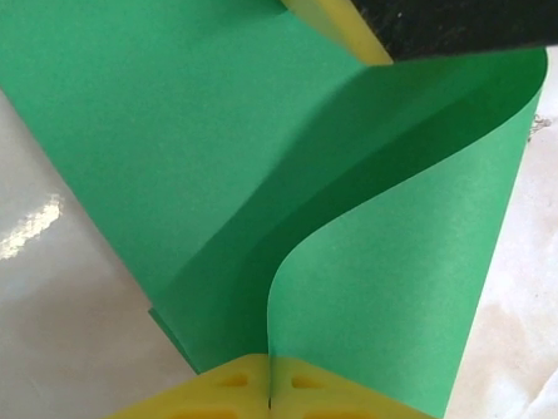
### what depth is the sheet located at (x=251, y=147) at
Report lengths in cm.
The depth is 9.8 centimeters.

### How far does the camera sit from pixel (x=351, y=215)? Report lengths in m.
Looks like 0.094 meters.

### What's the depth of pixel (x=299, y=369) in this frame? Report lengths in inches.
Roughly 3.3 inches.

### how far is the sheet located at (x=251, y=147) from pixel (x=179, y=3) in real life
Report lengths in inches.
About 1.2 inches, straight-line.

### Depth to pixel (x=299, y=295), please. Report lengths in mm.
That's 93 millimeters.

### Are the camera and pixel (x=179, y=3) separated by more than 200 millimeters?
No.

